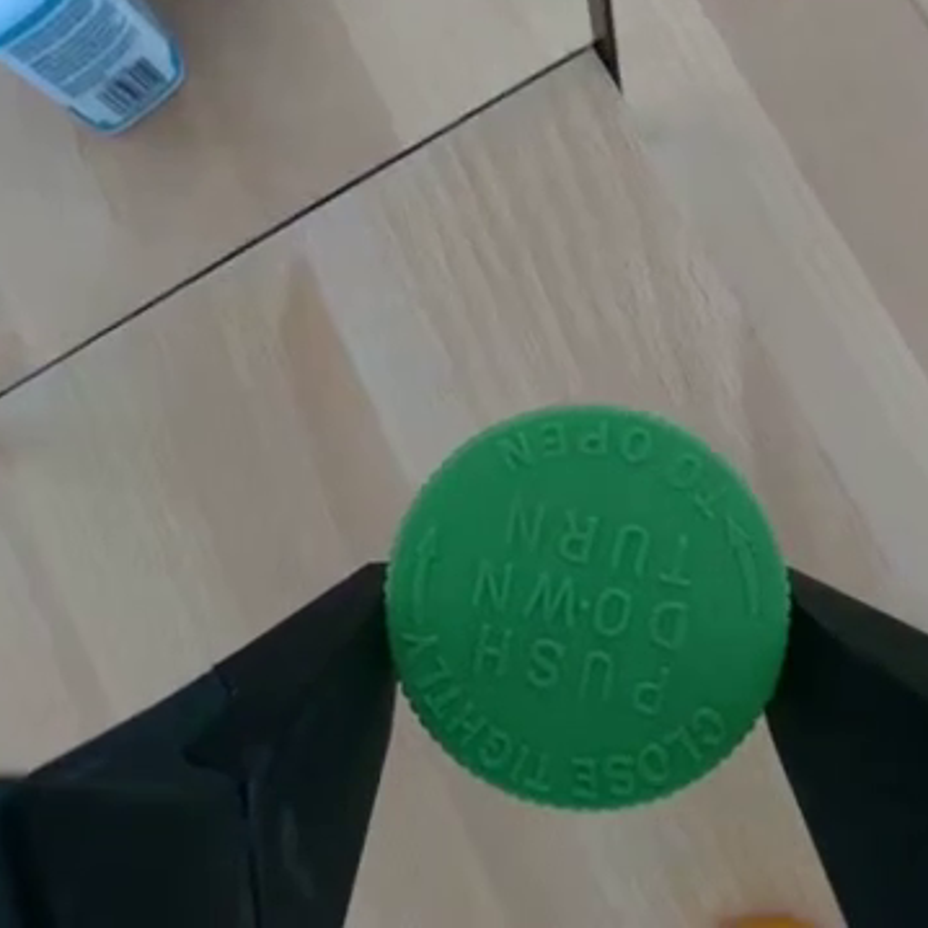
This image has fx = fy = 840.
gripper aperture needed for the green cap?
43 millimetres.
